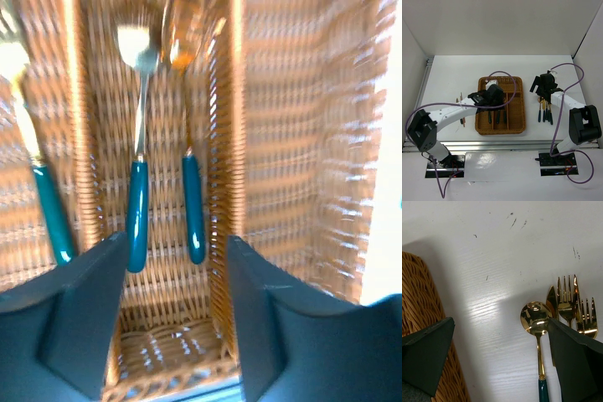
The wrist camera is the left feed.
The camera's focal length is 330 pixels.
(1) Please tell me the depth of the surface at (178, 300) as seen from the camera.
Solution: Depth: 26.6 cm.
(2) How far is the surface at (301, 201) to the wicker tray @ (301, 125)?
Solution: ~6.1 cm
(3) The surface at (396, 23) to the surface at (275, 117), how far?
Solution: Estimated: 9.0 cm.
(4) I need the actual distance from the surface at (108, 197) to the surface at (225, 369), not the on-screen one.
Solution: Straight line: 14.7 cm.
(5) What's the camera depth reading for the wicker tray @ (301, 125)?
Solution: The depth is 25.9 cm.
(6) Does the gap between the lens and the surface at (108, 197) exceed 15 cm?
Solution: yes
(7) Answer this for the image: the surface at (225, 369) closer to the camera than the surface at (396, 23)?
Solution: no
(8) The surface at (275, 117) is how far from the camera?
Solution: I'd estimate 25.0 cm.
